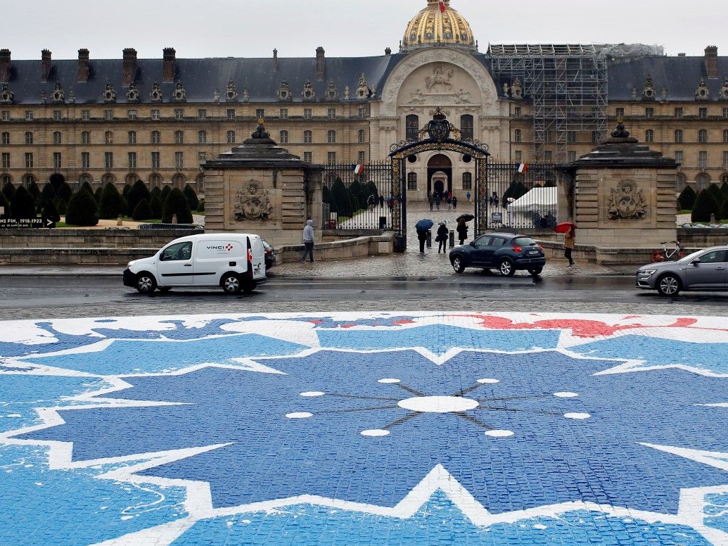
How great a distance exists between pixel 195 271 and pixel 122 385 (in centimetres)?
1135

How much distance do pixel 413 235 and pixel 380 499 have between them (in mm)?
41176

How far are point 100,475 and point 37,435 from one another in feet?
5.44

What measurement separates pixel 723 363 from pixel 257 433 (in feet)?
21.7

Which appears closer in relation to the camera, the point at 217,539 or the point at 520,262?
the point at 217,539

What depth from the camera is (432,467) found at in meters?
8.98

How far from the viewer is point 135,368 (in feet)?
45.3

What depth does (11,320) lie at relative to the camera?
1876 centimetres

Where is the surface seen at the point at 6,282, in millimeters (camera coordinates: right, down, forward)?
(-8943, 229, 27328)

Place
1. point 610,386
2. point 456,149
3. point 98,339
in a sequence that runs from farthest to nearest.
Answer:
1. point 456,149
2. point 98,339
3. point 610,386

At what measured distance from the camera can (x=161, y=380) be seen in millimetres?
12980

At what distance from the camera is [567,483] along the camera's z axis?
8.44 meters

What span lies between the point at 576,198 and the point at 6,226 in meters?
20.5

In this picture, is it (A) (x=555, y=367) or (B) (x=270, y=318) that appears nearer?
(A) (x=555, y=367)

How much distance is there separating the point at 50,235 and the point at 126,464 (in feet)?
94.8

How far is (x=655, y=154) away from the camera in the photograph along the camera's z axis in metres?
33.1

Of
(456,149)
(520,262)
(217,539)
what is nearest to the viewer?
(217,539)

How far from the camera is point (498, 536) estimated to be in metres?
7.33

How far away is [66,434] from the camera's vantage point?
10348 millimetres

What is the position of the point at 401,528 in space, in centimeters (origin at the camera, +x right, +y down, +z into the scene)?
(26, 180, 754)

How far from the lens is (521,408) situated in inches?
438

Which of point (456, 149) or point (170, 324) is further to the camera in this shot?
point (456, 149)

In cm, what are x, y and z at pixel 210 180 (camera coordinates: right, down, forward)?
(-462, -280, 3248)
